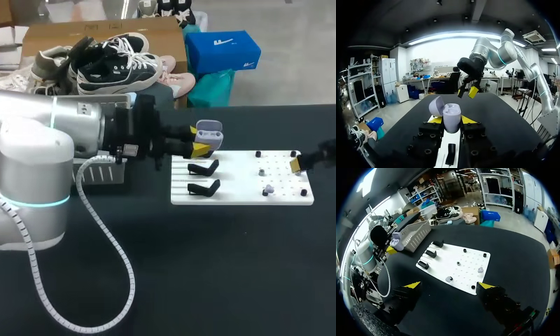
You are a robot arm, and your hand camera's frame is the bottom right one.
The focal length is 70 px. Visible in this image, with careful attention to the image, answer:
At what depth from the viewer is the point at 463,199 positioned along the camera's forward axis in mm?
3129

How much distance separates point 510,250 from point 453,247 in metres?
0.254

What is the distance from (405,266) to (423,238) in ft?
0.701

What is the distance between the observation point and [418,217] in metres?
1.285

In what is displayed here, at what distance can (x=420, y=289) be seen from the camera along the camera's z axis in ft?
0.304

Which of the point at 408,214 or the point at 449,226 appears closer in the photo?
the point at 449,226

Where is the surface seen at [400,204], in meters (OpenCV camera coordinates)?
(-3.149, -3.278, 3.053)

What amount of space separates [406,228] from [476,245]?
66.9 centimetres

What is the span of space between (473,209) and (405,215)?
8.979 ft

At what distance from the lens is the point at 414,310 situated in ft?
0.691

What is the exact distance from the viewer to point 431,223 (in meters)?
0.889

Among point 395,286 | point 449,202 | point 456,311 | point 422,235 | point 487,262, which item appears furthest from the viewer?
point 449,202

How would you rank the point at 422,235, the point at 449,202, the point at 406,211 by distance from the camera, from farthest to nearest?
the point at 406,211
the point at 449,202
the point at 422,235

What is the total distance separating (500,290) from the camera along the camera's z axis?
0.061 meters

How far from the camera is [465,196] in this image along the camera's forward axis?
362.1cm

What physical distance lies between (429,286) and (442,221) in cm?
68.5

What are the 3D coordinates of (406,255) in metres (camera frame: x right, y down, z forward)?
(-0.290, -0.001, 0.433)

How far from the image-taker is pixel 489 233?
0.311 metres

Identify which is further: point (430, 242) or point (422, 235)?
point (422, 235)

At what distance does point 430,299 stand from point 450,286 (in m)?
0.091

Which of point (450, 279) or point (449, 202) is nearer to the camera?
point (450, 279)

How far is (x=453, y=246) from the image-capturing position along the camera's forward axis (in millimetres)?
328

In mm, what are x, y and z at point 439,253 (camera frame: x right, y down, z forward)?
(-46, -12, 331)
